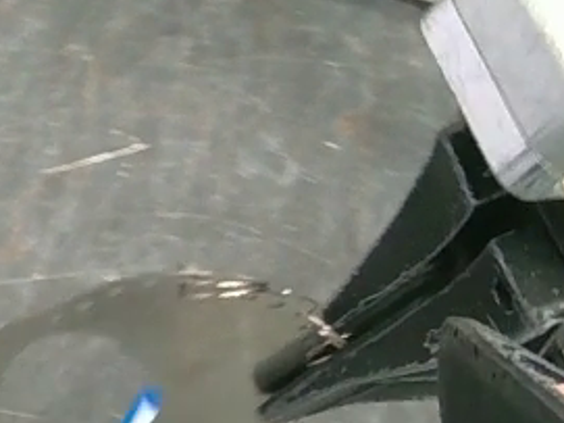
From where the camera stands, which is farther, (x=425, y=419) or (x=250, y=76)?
(x=250, y=76)

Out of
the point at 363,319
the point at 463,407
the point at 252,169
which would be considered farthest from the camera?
the point at 252,169

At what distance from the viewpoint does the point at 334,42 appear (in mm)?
651

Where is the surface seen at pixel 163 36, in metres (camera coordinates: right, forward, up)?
(-0.086, 0.635, 0.124)

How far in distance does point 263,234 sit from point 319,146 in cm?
8.0

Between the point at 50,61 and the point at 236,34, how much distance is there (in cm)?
13.3

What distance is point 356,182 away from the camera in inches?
22.98

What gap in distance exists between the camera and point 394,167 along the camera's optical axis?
1.951ft

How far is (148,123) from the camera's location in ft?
1.934

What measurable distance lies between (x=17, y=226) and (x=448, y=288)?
370 millimetres

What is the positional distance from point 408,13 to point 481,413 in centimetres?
57.8

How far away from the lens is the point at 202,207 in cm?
55.7

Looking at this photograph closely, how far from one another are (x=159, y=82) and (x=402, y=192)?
0.179m

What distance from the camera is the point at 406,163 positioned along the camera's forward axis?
0.597m

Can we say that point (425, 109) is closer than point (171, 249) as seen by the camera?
No

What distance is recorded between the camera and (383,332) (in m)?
0.243

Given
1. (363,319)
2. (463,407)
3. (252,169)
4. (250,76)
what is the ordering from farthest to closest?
1. (250,76)
2. (252,169)
3. (363,319)
4. (463,407)

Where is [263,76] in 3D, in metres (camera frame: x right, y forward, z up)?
(-0.015, 0.626, 0.093)

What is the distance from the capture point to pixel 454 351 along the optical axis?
0.145m

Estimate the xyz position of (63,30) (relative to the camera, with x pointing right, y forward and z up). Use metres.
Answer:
(-0.156, 0.627, 0.128)

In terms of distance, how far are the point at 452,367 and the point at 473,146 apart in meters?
0.075

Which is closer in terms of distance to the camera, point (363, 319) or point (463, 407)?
point (463, 407)

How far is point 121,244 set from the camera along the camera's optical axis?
1.757ft
